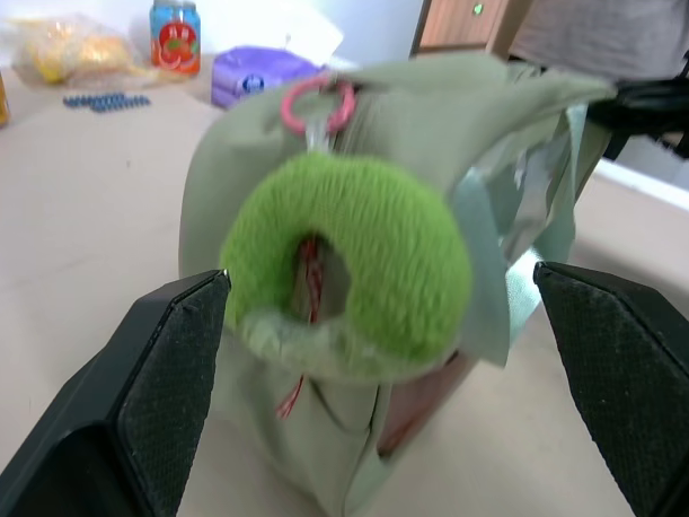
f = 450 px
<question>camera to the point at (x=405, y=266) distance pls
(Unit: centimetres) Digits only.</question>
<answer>9.7</answer>
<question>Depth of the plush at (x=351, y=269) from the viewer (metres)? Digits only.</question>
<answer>0.104</answer>
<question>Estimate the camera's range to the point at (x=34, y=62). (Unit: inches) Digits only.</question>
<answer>19.4</answer>
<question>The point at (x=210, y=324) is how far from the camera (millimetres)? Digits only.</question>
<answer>90</answer>
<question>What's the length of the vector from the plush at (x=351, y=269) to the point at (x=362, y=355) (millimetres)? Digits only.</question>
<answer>20</answer>
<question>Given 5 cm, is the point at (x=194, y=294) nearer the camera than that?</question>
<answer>no</answer>
